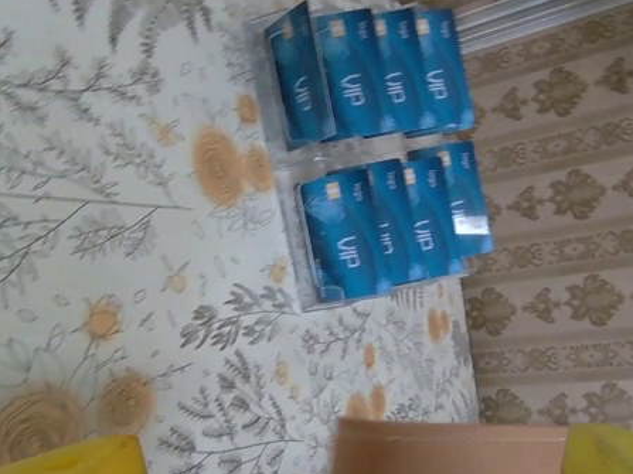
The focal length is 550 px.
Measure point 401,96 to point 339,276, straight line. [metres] 0.136 m.
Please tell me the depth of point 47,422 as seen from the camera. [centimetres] 20.8 cm.
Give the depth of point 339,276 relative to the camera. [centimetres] 38.1 cm.
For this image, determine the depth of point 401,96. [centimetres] 39.4 cm.
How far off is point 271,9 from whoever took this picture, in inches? 16.1 in.
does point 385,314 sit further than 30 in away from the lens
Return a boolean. False
